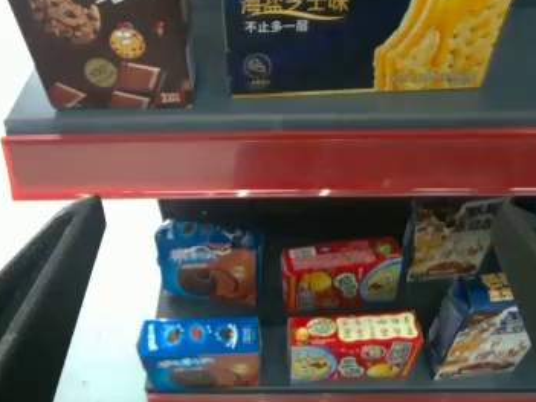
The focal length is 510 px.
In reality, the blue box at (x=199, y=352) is 75 millimeters wide.
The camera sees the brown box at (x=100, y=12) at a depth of 241 millimeters.
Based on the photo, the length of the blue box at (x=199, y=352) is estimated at 123 millimeters.
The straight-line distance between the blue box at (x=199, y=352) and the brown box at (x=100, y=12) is 356 millimeters.
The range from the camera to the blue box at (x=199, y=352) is 520 millimeters.
